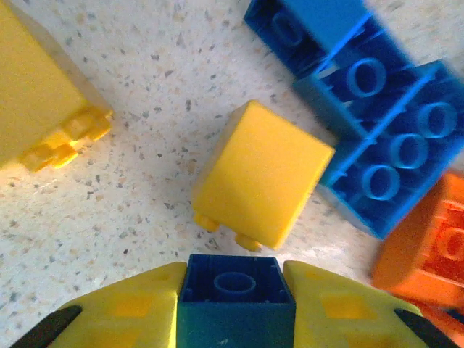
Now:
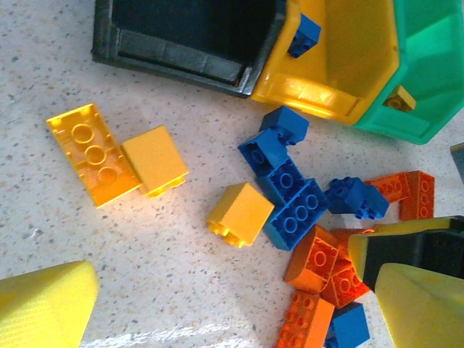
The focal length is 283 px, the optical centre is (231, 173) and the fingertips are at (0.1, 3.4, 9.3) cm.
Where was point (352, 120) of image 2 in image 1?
out of view
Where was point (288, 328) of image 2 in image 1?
out of view
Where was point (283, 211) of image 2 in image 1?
[362, 153]
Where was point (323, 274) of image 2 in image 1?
[460, 274]
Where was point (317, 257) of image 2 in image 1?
[448, 239]
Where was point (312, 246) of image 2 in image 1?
[433, 222]
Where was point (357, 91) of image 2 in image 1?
out of view
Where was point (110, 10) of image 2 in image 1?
out of view
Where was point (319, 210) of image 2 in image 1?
[458, 137]
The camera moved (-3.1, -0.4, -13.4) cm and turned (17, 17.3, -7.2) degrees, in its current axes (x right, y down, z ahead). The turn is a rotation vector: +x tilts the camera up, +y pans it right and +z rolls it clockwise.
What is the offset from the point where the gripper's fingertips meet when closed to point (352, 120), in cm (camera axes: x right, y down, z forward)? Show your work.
Match in image 1: out of view, so can't triangulate
Depth by eye ~ 27.8 cm
Right of the camera = (x - centre x) * depth / focal length = (352 - 231) * 27.8 / 283 = 11.9 cm
Down from the camera = (y - centre y) * depth / focal length = (120 - 173) * 27.8 / 283 = -5.2 cm
Offset = (right, down, depth) - fingertips = (11.9, -5.2, 27.8) - (0.1, 3.4, 9.3) = (11.8, -8.6, 18.5) cm
Between the fingers? no
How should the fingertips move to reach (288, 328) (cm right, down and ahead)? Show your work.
Match in image 1: out of view, so can't triangulate
Depth by eye ~ 24.4 cm
Right of the camera = (x - centre x) * depth / focal length = (288 - 231) * 24.4 / 283 = 4.9 cm
Down from the camera = (y - centre y) * depth / focal length = (328 - 173) * 24.4 / 283 = 13.4 cm
Offset = (right, down, depth) - fingertips = (4.9, 13.4, 24.4) - (0.1, 3.4, 9.3) = (4.8, 10.0, 15.1) cm
Between the fingers? no
